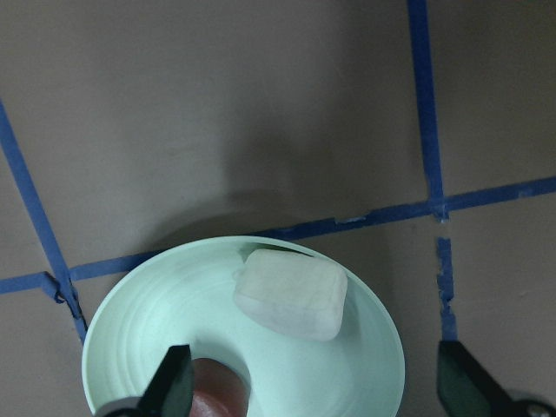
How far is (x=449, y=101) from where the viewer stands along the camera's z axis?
0.225 m

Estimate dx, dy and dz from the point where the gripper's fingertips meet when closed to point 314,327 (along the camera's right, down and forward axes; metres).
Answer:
(0.005, 0.002, 0.044)

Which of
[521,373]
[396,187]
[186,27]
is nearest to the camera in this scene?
[186,27]

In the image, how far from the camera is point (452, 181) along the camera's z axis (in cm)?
23.9

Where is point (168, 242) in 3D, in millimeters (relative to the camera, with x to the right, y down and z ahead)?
(-69, 20, 249)

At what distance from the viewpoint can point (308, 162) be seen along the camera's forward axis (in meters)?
0.235

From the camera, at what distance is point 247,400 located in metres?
0.266

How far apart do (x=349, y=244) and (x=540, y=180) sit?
119 mm

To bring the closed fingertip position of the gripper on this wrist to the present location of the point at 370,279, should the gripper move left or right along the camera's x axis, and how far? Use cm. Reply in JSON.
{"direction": "right", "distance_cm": 4.5}

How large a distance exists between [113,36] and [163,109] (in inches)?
1.75

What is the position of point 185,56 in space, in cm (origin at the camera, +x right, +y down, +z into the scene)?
(-5.1, -8.2, 21.7)

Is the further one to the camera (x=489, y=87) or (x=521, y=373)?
(x=521, y=373)

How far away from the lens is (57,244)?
0.249m

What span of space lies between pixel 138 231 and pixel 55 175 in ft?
0.188

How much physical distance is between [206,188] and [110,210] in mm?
60

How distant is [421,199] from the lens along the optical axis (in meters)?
0.242

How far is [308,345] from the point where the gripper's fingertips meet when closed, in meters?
0.111

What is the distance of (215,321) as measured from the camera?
26.0cm

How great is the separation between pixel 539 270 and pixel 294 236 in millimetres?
159

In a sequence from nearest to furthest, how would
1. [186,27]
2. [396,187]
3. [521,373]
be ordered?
1. [186,27]
2. [396,187]
3. [521,373]

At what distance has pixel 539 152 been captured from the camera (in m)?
0.234

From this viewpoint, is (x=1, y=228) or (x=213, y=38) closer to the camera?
(x=213, y=38)

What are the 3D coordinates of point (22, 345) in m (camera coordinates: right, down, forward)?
(-0.174, 0.091, 0.270)

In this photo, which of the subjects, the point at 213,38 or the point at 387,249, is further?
the point at 387,249

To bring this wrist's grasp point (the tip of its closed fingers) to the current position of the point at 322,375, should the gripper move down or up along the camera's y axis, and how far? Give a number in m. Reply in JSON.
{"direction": "down", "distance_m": 0.055}

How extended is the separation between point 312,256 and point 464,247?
0.102m

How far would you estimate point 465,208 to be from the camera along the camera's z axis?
0.244 m
